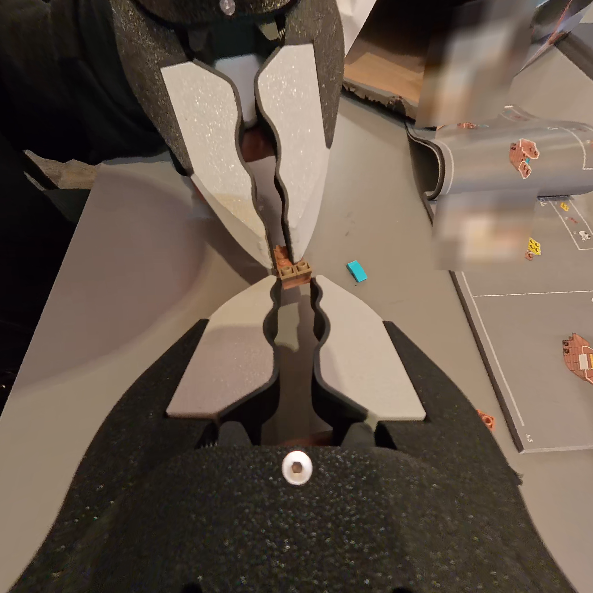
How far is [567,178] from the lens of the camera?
0.193 m

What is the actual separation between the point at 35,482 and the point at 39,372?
61 mm

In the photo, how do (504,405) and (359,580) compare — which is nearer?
(359,580)

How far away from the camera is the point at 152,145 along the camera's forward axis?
23.6 centimetres

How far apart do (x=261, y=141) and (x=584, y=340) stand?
0.245 m

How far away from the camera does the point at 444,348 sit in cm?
16.4

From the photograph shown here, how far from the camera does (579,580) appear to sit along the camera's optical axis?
4.59 inches

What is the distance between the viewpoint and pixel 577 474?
0.440ft

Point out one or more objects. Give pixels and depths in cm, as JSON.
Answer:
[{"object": "counter", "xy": [128, 256], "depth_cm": 19.4}]

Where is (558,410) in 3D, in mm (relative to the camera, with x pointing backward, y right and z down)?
(-145, 153, 67)

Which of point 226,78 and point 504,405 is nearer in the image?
point 226,78

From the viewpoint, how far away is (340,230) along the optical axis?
8.13 inches

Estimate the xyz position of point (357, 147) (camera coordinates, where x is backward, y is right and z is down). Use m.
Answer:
(-0.252, 0.062, -0.151)

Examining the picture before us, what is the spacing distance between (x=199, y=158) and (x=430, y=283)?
0.169m

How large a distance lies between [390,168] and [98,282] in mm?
268

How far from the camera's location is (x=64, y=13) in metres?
0.169

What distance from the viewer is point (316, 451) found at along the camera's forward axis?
0.172 ft

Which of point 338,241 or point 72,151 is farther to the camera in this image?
point 72,151
